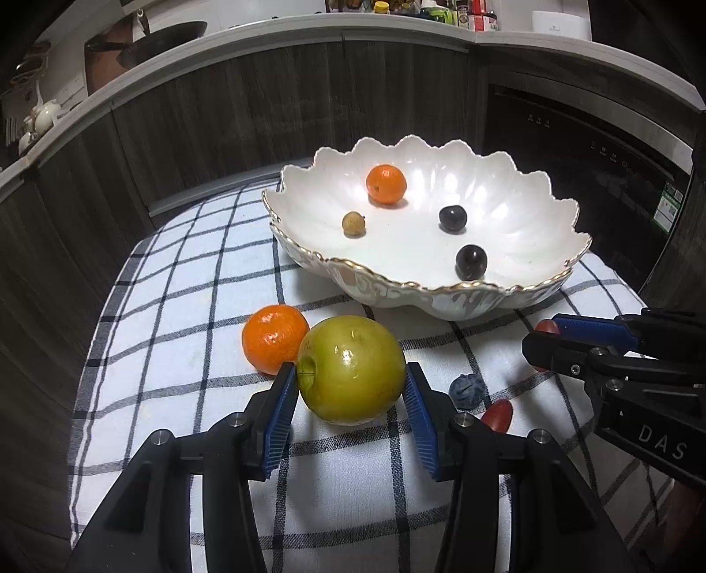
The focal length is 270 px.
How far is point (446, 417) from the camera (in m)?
0.08
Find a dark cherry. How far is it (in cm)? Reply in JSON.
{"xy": [471, 259], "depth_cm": 19.3}
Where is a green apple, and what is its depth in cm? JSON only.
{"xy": [351, 369], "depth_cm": 9.6}
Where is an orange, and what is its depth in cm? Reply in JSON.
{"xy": [273, 333], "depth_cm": 15.2}
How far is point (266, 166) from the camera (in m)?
0.61
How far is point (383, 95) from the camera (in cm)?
53.9
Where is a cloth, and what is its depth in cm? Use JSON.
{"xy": [351, 496], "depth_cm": 11.2}
